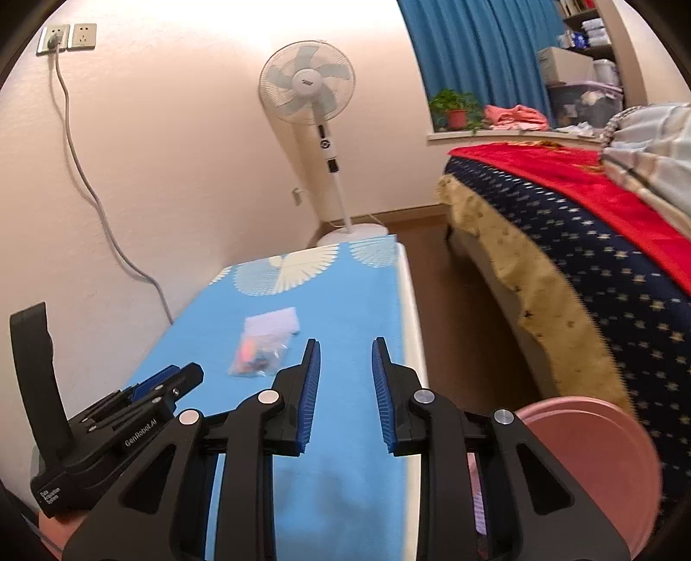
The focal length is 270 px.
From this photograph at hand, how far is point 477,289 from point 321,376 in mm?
828

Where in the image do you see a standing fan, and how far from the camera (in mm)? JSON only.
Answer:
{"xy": [309, 86], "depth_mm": 910}

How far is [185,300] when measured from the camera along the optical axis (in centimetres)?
52.3

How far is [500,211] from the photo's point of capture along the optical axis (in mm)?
489

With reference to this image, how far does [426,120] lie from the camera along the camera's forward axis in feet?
4.046

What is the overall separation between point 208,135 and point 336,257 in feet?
1.791

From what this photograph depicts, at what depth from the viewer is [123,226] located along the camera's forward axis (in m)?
0.359

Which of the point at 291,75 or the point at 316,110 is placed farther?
the point at 316,110

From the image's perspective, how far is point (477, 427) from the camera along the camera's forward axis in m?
0.066

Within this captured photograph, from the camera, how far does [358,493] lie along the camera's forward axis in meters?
0.170

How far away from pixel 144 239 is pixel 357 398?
48.6 centimetres

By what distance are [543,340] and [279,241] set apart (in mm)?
971

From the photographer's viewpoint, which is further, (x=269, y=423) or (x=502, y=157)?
(x=502, y=157)

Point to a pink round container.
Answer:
[596,453]

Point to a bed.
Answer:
(583, 268)

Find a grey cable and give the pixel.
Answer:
(99, 204)

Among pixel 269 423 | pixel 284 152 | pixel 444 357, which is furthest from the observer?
pixel 284 152

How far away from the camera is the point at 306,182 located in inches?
58.38

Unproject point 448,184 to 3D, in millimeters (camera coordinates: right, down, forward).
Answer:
(391, -374, 898)

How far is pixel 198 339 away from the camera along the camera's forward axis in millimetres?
413

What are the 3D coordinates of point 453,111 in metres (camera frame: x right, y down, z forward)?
(0.694, -1.105, 1.335)
